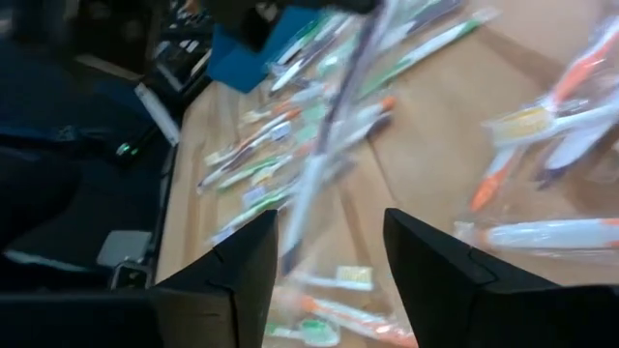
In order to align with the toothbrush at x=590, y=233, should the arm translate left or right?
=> I'm going with right.
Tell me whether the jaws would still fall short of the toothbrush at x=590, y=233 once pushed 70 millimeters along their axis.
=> No
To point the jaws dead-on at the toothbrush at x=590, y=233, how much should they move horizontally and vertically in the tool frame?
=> You'd move 124 millimeters to the right and 24 millimeters down.
